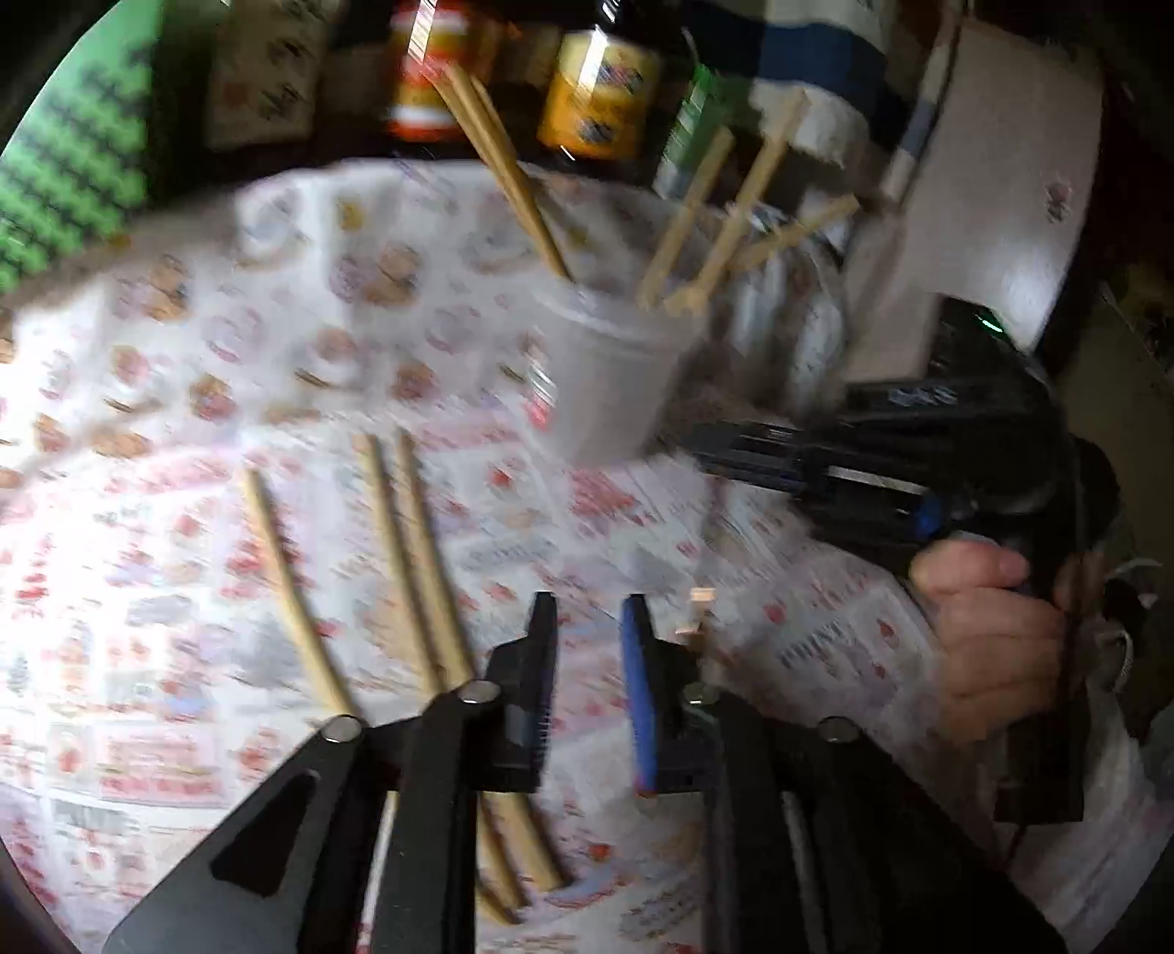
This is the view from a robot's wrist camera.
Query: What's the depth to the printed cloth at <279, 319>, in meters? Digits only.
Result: 0.187
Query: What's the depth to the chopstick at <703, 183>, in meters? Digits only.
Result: 0.219
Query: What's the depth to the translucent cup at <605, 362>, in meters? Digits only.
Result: 0.209
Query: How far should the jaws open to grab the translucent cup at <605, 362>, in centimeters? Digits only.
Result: 7.8
